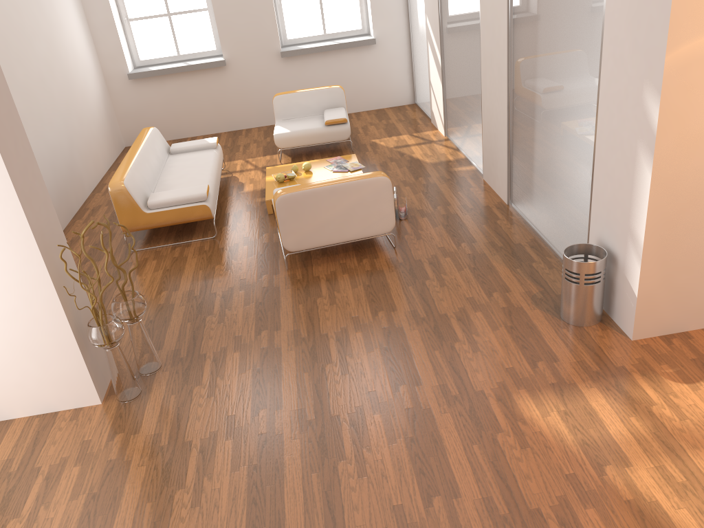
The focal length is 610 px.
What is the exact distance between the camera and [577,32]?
12.1 feet

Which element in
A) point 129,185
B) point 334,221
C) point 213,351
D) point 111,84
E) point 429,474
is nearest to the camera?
point 429,474

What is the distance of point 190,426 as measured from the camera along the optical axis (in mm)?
3372

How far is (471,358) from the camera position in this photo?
3.60 meters

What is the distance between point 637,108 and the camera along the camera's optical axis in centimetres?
312

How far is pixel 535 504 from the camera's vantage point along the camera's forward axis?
2661 millimetres

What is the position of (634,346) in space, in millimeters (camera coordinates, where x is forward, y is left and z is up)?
(3517, -1632, -478)

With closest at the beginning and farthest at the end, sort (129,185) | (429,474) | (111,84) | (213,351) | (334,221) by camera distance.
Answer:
1. (429,474)
2. (213,351)
3. (334,221)
4. (129,185)
5. (111,84)

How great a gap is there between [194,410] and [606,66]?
3.01 meters

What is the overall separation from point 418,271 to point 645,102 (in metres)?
2.03

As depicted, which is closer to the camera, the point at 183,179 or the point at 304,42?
the point at 183,179

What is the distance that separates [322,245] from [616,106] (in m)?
2.33

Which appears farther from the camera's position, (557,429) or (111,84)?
(111,84)

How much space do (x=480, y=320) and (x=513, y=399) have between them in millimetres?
764

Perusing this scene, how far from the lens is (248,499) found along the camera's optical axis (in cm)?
287

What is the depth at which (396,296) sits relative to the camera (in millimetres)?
4314

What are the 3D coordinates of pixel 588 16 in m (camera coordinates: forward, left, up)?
(3.50, -1.36, 1.42)

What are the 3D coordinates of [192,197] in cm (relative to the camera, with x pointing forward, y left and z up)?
(543, 142, 59)

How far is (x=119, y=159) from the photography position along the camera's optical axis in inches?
327

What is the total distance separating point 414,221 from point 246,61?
445cm

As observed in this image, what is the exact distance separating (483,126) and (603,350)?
2906 millimetres

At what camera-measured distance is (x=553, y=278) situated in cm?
428

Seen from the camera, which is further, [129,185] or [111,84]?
[111,84]
